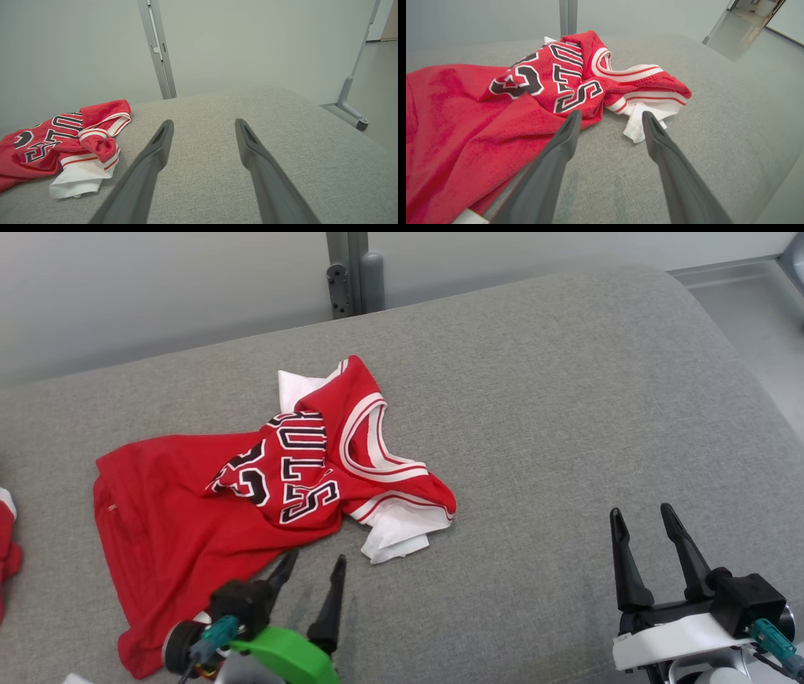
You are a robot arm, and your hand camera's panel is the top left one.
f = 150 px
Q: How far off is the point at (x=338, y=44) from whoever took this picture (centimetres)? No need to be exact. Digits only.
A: 73
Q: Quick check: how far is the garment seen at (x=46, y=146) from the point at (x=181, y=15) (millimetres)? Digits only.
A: 631
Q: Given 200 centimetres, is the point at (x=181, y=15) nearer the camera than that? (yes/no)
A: Yes.
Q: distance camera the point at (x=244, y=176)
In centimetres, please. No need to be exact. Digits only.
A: 22
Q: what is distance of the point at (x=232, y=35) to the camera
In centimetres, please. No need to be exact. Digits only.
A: 69
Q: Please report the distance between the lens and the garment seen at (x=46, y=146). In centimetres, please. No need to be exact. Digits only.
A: 25
